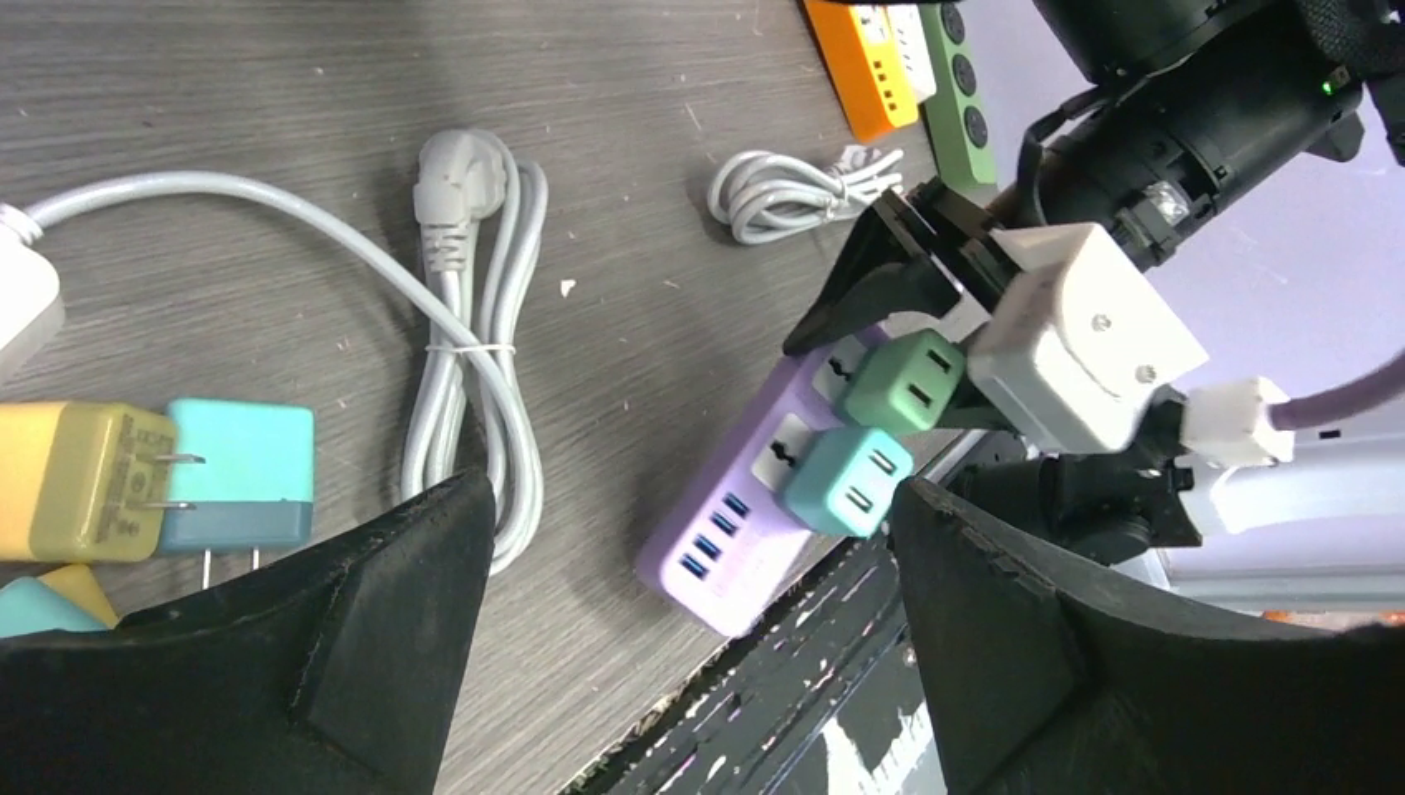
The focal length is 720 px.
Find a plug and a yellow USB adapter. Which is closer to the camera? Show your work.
Plug: at (835, 496), depth ≈ 26.9 cm
Yellow USB adapter: at (85, 462), depth ≈ 17.9 cm
Comparison: 17.9 < 26.9
Answer: yellow USB adapter
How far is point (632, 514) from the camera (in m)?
0.336
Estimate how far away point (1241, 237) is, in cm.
60.6
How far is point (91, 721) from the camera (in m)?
0.054
